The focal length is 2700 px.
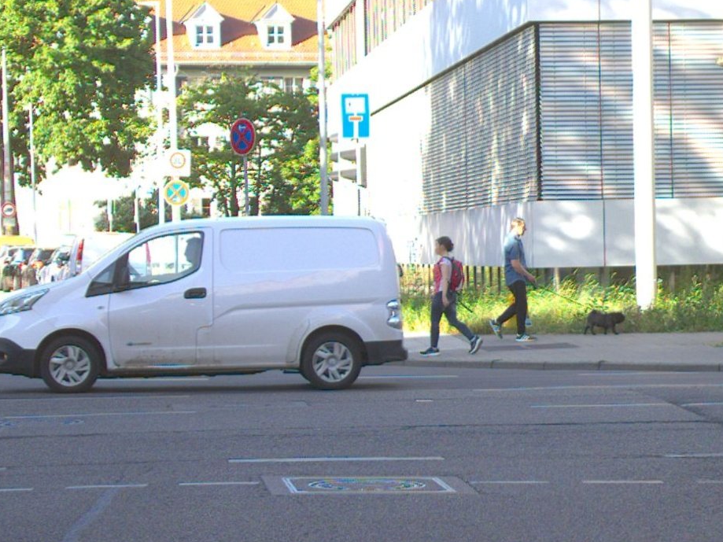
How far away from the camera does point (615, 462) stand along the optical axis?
60.0 feet

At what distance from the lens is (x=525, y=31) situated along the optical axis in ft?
164

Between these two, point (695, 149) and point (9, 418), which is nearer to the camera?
point (9, 418)

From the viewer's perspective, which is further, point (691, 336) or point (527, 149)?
point (527, 149)

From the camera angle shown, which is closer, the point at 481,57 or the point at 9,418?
the point at 9,418

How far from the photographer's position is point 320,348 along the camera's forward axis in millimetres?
28302

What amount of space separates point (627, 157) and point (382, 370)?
19.5 meters

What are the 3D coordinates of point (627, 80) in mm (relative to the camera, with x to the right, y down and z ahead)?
(4650, -3305, 47078)

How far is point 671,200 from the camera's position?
4306 cm

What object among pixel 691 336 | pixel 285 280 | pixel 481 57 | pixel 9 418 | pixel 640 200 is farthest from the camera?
pixel 481 57

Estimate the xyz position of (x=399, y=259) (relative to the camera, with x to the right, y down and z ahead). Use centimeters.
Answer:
(40, -12, 2837)

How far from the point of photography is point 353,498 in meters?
15.9

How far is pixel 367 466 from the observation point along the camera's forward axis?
18.2 metres

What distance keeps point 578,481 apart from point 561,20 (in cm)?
3084

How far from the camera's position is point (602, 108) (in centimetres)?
4702

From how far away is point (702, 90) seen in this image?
1855 inches

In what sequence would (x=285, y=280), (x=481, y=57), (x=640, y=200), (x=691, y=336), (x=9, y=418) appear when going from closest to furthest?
(x=9, y=418) → (x=285, y=280) → (x=691, y=336) → (x=640, y=200) → (x=481, y=57)

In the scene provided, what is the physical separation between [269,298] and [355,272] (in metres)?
0.94

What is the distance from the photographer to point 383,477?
17.2m

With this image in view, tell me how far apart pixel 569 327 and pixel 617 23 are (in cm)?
852

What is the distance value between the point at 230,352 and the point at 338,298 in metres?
1.27

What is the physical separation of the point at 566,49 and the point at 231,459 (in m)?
29.0

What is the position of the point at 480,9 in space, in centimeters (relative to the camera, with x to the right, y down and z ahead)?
(252, -549, 5706)
